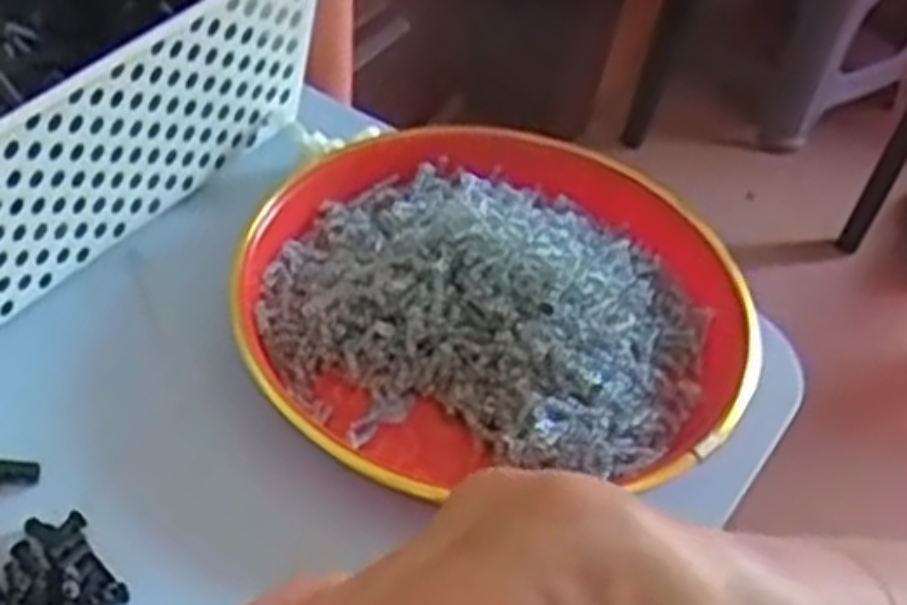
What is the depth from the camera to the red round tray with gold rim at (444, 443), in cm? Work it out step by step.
Edge pixels: (231, 312), (757, 316)
Physical size parallel to the image plane ≈ 22.9 cm
Apparent size = √((757 - 231)² + (316 - 312)²) = 526 px
Focal length ≈ 1190 px
Distance from the camera = focal length · physical size / apparent size = 1190 · 22.9 / 526 = 51.8 cm
